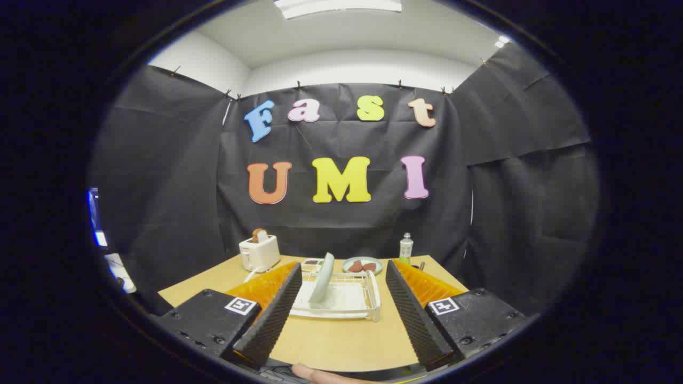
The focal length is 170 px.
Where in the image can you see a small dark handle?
(422,265)

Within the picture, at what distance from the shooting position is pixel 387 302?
0.46 meters

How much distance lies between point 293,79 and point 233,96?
54.9cm

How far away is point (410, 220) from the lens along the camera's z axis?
101.1 centimetres

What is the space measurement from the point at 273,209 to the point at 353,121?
2.651 feet

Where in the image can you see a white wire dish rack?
[367, 299]

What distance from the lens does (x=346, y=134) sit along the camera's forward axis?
39.31 inches

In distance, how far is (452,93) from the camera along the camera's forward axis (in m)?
0.93

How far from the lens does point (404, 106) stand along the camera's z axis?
100.7 centimetres

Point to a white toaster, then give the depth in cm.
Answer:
(259,252), 65.7 cm

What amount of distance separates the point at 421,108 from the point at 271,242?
4.494 feet

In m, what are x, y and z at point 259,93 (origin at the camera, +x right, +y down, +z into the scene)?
(-0.729, -0.995, 1.029)

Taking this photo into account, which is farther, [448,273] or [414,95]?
[414,95]

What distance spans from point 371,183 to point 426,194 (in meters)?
0.37

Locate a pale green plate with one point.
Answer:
(322,278)

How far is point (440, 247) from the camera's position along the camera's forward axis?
3.268 ft

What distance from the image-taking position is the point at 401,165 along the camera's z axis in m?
1.01

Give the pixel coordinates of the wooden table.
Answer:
[341,341]

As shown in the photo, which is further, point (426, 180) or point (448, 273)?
point (426, 180)

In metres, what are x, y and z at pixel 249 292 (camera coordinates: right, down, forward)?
(-0.060, 0.068, 0.077)

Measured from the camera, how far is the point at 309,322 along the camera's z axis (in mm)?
347

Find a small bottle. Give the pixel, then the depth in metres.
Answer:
[406,248], 0.713 metres
